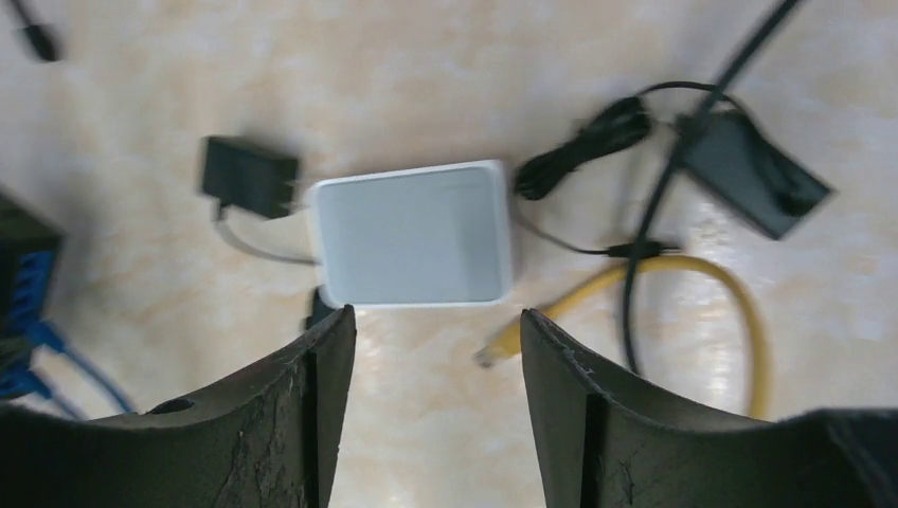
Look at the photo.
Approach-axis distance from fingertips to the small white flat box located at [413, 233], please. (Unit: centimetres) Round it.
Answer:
The small white flat box located at [413, 233] is 8 centimetres ahead.
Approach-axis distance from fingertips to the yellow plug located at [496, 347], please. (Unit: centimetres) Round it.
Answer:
The yellow plug located at [496, 347] is 4 centimetres ahead.
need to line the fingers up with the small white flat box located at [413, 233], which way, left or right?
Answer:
Looks like left.
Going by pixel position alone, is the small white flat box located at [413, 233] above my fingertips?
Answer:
Yes.
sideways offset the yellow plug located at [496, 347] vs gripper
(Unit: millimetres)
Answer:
Roughly 30 millimetres to the right for the yellow plug located at [496, 347].
